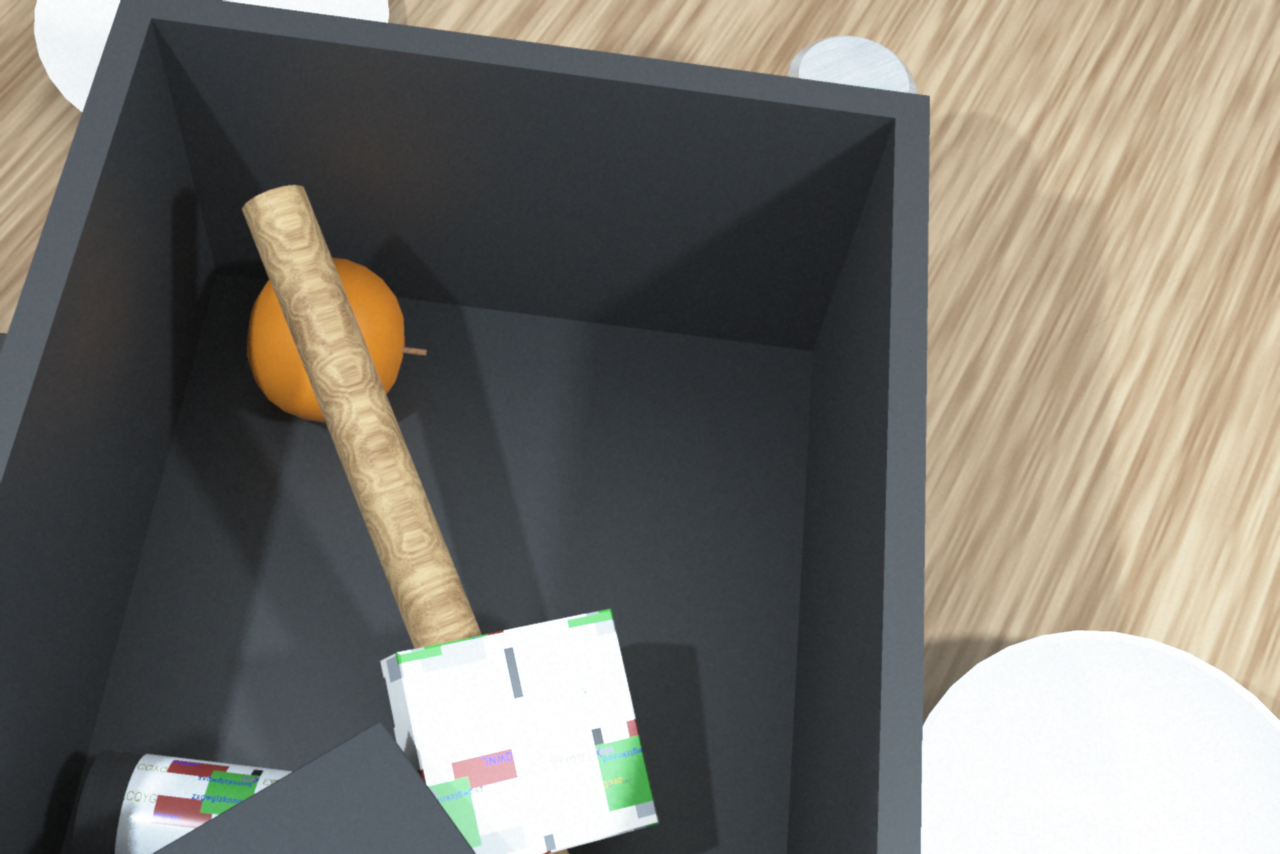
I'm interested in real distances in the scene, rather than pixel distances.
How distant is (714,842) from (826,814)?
0.088 meters

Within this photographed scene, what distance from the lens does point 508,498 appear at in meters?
0.688

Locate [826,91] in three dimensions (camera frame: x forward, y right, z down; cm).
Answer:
(59.4, 6.9, -12.4)

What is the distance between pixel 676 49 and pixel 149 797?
0.454 metres

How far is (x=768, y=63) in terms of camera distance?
2.695ft

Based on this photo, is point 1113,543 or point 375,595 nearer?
point 375,595

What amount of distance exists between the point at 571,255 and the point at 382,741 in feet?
0.797

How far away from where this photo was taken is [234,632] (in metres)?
0.649

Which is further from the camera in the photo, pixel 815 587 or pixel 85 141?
pixel 815 587

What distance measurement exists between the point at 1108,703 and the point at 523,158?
31.7 cm

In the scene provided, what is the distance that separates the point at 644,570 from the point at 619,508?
3.1 centimetres

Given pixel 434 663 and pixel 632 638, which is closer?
pixel 434 663

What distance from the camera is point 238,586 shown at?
25.93 inches

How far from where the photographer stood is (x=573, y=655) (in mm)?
578

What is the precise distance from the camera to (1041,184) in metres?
0.800

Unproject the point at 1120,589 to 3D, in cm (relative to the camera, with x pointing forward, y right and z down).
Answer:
(69.7, 20.9, 7.1)

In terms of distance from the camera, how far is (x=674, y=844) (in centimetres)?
62.4

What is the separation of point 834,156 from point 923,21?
0.874 ft

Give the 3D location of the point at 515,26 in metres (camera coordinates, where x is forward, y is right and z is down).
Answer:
(0.818, -0.064, -0.204)

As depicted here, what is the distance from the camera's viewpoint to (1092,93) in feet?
2.727

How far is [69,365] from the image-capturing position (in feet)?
1.776

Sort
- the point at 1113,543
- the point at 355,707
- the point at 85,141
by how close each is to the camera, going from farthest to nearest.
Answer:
the point at 1113,543 > the point at 355,707 > the point at 85,141

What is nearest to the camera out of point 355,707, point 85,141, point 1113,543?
point 85,141
